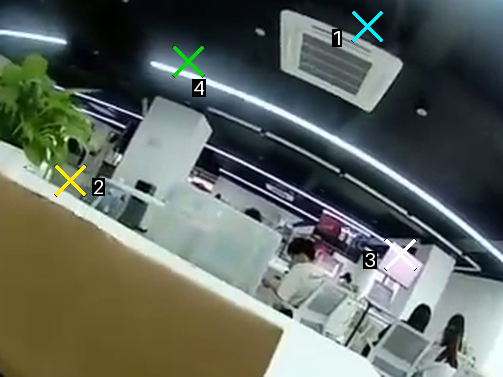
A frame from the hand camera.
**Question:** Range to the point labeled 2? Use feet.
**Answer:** 14.9

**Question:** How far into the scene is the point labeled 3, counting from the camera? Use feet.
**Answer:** 10.6

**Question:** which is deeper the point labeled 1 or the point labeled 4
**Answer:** point labeled 4

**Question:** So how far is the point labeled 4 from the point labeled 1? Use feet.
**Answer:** 7.6

